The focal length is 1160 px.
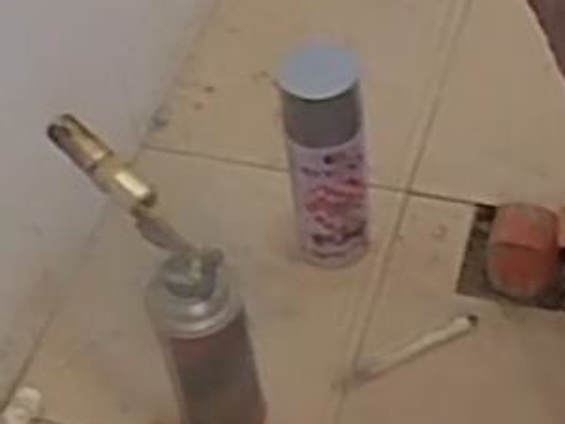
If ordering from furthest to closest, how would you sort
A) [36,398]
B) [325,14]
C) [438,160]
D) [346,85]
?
1. [325,14]
2. [438,160]
3. [36,398]
4. [346,85]

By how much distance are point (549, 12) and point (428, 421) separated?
0.342 meters

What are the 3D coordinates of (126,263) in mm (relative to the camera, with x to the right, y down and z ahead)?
(-135, 45, 1018)

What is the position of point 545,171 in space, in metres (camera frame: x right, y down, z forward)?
(0.246, -0.038, 1.072)

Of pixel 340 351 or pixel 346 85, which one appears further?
pixel 340 351

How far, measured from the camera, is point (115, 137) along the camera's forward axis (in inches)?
44.05

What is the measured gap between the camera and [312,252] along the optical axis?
100.2 centimetres

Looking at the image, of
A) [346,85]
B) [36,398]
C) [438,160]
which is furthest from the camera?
[438,160]

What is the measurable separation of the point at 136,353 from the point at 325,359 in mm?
161

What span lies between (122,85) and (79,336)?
0.252 meters

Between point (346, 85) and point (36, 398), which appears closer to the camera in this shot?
point (346, 85)

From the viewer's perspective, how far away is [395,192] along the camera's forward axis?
106.4 cm

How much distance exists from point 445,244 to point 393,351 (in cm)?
13.3

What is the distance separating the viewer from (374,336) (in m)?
0.960

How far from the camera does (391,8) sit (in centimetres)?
122.4

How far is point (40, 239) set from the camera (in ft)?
3.122

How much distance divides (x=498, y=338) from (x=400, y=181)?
19.4 centimetres

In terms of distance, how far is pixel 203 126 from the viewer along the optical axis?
1152mm

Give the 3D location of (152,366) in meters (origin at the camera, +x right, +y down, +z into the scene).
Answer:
(-0.107, 0.128, 0.975)

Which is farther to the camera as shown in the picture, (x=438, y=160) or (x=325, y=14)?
(x=325, y=14)

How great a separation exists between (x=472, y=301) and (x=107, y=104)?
15.24 inches

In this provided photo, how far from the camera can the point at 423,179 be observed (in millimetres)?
1067

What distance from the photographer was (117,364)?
3.193 ft
